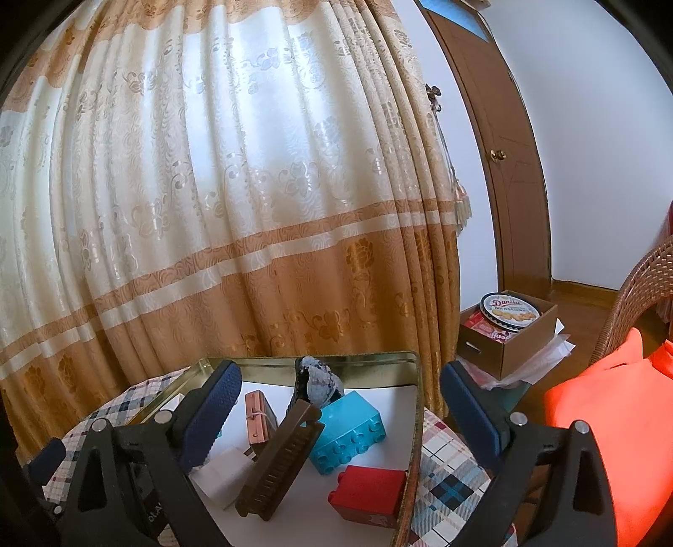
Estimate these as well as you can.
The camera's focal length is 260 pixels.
Let me know the depth of the spot at column 355, row 368. I need it in centimeters. Digits only. Answer: 25
What's the depth of the spot at column 492, row 360 in this frame (centimeters)? Digits only. Answer: 69
How far into the scene is the spot at column 162, row 228, counting from the camera (centimeters)? Digits only. Answer: 38
Camera distance of the spot at column 186, row 314 (centimeters)? Digits only. Answer: 42
How far is the spot at column 341, row 497 from where the picture was taken (centimeters)? Digits only. Answer: 11
So how far away from us is the spot at column 146, row 222 in this picture (centimeters)? Digits only. Answer: 36
